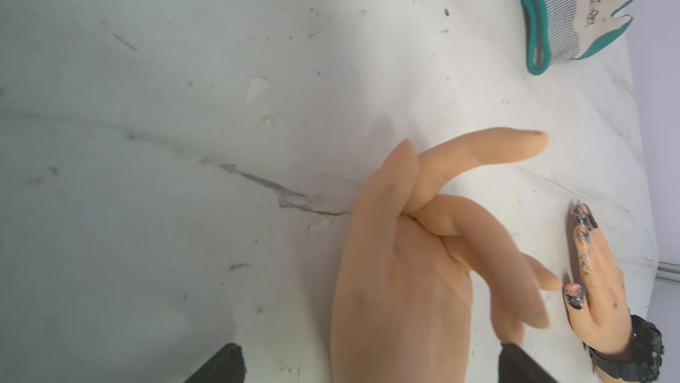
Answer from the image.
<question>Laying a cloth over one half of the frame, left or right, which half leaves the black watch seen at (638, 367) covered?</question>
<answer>Right</answer>
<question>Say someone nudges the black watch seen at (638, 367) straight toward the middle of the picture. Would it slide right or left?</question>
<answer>Left</answer>
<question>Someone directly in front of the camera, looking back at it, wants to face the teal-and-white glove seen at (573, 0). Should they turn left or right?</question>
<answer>Left</answer>
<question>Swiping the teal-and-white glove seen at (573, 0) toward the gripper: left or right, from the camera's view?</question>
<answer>Left</answer>
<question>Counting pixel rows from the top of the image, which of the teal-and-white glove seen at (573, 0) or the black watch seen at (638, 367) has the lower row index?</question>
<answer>The teal-and-white glove</answer>
